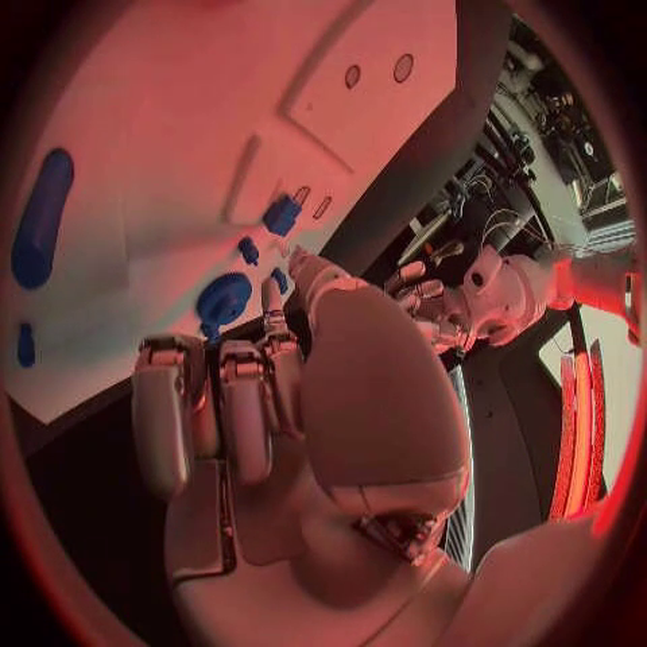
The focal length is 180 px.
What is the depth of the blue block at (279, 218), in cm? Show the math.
Real size ≈ 2.6 cm
Edge pixels: (271, 231), (293, 198)
Size in pixels = √((293 - 271)² + (231 - 198)²) = 40 px
Depth = focal length · real size / size in pixels = 180 · 2.6 / 40 = 11.7 cm
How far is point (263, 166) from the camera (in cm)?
9.3
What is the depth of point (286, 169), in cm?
10.6
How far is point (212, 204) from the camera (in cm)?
9.5
